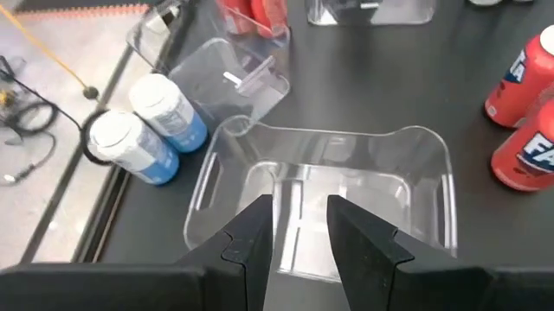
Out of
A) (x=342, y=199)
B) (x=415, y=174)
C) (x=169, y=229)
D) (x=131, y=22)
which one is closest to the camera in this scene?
(x=342, y=199)

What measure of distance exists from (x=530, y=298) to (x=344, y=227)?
5.2 centimetres

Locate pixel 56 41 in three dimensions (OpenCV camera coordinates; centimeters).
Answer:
(-175.5, -92.1, 218.6)

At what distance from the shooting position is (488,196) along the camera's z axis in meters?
0.352

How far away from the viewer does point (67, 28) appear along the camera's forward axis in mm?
2250

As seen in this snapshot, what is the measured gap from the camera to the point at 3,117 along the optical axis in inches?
74.94

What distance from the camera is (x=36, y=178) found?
160.4 cm

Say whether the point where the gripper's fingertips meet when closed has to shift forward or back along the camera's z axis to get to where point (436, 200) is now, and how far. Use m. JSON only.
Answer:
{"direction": "forward", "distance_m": 0.175}

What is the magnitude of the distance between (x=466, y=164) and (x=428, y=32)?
25.7 centimetres

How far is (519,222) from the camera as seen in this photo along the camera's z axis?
33.3cm

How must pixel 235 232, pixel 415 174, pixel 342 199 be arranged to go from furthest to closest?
pixel 415 174
pixel 342 199
pixel 235 232

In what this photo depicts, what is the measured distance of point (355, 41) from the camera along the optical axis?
0.511 m

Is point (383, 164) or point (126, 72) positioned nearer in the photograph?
point (383, 164)

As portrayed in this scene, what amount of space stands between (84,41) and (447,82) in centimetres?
254.3

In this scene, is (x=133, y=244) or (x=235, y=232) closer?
(x=235, y=232)

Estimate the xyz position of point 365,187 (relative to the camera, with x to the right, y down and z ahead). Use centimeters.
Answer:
(11.9, 3.9, 38.5)

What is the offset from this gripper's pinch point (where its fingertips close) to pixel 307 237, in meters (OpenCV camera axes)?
(0.027, 0.085, 0.260)

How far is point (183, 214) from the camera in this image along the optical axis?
0.417 metres

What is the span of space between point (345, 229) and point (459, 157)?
1.226 ft

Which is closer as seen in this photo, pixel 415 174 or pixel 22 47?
pixel 415 174

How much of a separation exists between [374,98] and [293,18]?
10.07 inches

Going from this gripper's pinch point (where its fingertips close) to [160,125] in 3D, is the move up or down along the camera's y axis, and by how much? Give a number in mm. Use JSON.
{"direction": "up", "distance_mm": 64}

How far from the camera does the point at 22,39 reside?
7.552 ft

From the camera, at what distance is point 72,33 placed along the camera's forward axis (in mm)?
2204

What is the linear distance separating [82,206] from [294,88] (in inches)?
58.22

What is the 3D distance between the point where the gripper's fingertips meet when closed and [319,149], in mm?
270

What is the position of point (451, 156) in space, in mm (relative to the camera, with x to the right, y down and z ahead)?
(237, -2, 383)
